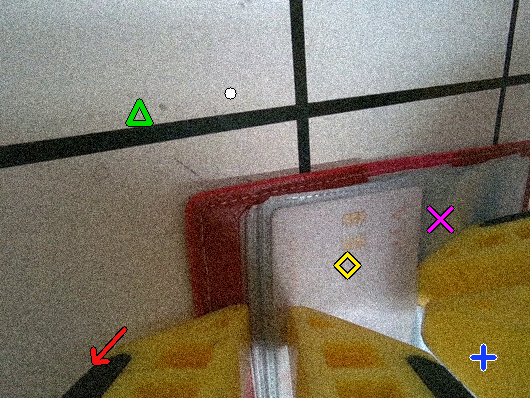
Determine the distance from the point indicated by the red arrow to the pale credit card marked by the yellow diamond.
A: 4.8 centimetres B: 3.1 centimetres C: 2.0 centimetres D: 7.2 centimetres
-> D
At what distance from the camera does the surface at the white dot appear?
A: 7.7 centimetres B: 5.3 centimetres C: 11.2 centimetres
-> A
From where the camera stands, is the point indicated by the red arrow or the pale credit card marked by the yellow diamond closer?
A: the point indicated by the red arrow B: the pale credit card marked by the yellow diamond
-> A
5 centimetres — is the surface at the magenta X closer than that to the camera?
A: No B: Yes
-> A
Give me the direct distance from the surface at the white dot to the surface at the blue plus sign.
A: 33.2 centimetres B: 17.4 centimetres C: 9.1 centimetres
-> C
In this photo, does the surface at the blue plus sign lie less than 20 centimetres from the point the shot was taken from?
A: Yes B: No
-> A
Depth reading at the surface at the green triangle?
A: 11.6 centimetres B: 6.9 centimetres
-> B
